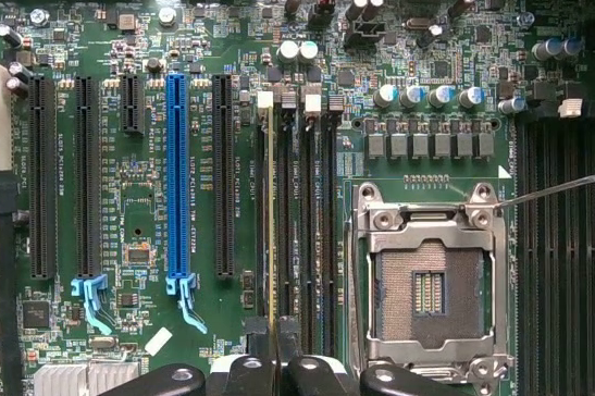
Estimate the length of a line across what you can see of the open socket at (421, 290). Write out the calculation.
Physical size: about 6.9 cm
Edge pixels: (367, 294), (507, 285)
Apparent size = sqrt((507 - 367)^2 + (294 - 285)^2) = 140 px
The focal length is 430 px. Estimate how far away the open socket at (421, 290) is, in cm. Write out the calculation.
Distance = focal length * physical size / apparent size = 430 * 6.9 / 140 = 21.2 cm
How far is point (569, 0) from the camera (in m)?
0.208
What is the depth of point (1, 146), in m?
0.188
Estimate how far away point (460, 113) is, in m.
0.205
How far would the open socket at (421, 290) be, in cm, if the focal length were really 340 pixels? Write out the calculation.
Distance = focal length * physical size / apparent size = 340 * 6.9 / 140 = 16.8 cm
